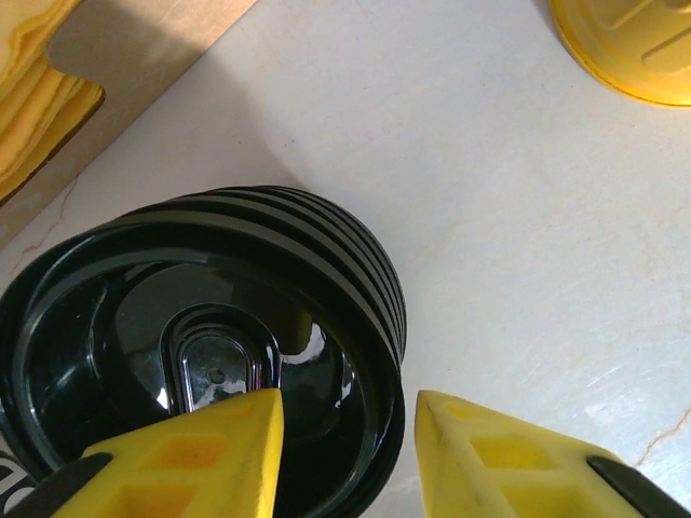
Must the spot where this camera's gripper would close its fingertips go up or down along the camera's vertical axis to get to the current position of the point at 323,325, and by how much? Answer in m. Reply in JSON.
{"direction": "up", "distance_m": 0.021}

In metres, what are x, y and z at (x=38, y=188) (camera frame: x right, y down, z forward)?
(-0.115, -0.027, 0.158)

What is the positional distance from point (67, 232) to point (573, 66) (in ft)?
0.662

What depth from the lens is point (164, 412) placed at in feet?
0.366

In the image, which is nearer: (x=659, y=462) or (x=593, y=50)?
(x=593, y=50)

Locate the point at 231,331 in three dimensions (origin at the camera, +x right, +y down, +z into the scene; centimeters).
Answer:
(-2.6, 1.7, 10.0)

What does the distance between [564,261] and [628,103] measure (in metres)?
0.055

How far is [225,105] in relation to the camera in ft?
0.515

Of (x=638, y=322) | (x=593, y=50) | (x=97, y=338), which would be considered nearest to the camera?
(x=97, y=338)

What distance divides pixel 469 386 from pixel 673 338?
0.234 ft

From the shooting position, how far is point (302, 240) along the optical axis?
0.091m

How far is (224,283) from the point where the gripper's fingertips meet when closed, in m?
0.041

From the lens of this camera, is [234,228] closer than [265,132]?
Yes

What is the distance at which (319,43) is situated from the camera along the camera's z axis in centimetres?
14.8

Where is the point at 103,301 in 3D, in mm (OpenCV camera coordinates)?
(-58, 10, 101)

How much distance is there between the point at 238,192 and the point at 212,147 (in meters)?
0.062

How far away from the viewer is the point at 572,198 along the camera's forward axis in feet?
0.469

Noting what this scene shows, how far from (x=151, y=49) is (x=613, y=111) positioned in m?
0.149

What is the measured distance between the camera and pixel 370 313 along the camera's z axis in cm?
8.5

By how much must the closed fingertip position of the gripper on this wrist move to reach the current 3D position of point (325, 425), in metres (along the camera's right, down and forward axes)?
(-0.006, 0.008, 0.013)

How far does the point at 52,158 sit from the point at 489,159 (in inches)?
5.97

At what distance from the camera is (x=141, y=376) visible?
11.0 centimetres

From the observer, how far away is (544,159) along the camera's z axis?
0.467 feet

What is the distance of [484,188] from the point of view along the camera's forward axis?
14.7 centimetres

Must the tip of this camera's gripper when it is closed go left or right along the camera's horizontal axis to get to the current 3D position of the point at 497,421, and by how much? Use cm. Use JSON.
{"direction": "right", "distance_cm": 2.6}

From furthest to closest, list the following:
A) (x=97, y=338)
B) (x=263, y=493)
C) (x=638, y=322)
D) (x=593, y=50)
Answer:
(x=638, y=322)
(x=593, y=50)
(x=97, y=338)
(x=263, y=493)

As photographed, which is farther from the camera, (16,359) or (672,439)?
(672,439)
